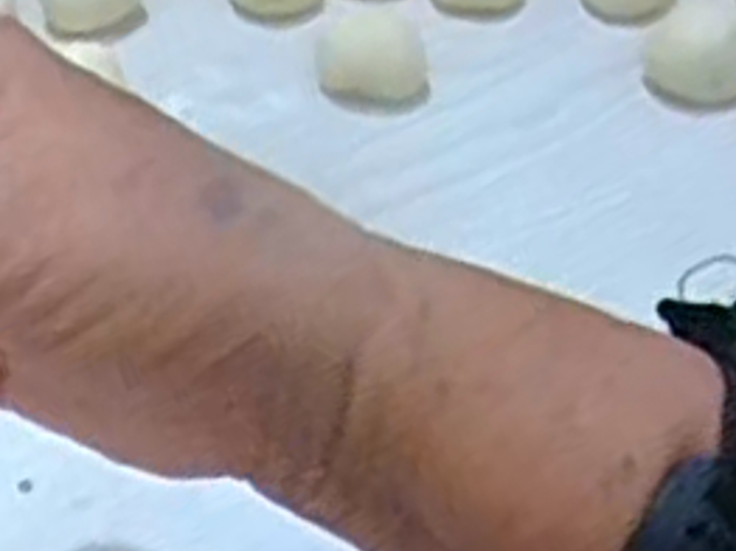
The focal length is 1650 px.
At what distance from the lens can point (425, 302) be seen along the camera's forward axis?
27.8 cm

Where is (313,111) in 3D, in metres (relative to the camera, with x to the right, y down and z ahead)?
(-0.017, -0.049, 0.500)

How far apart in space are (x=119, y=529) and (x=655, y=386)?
0.154 meters

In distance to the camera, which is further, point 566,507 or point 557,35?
point 557,35

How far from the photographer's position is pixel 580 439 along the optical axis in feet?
0.897

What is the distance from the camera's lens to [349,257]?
27.7 cm

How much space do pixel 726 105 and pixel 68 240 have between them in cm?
30.2

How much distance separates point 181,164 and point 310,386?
4.2 cm

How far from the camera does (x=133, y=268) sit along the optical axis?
0.854 feet

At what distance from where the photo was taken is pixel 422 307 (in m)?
0.278

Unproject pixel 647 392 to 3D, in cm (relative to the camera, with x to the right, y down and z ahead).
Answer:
(4.7, 2.0, 28.2)

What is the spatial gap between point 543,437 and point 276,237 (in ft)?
0.180

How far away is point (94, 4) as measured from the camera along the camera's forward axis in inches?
20.42

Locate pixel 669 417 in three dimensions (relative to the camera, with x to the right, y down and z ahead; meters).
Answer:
(0.051, 0.024, 0.279)

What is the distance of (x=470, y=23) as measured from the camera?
52.2 centimetres

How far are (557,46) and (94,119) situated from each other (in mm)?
267

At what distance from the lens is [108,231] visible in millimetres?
259

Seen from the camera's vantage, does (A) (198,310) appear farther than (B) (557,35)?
No

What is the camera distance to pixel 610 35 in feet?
1.707

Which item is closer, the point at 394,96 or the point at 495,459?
the point at 495,459

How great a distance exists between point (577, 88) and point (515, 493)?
26.0 cm
